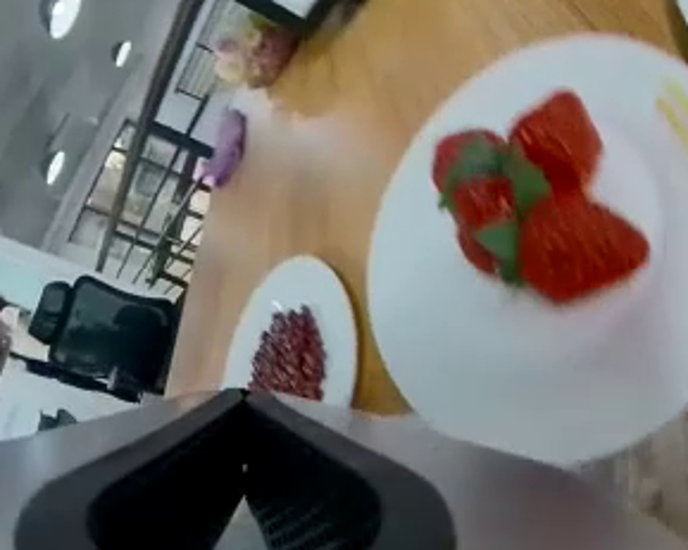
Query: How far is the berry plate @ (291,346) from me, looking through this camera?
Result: 9.5 inches.
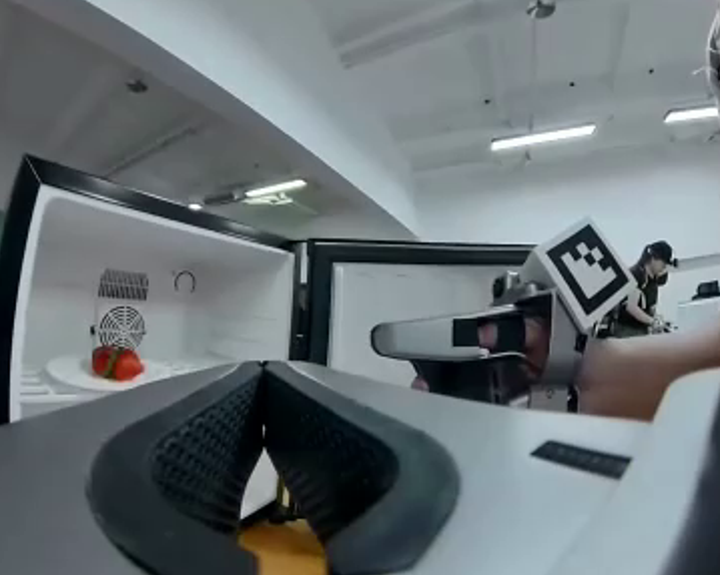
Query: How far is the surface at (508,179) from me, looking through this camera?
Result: 177.9 inches.
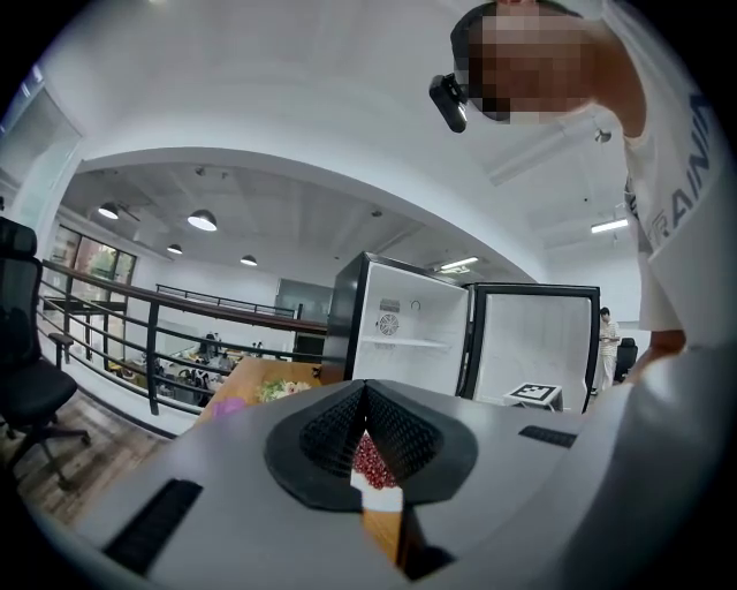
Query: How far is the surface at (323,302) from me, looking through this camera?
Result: 228.5 inches.
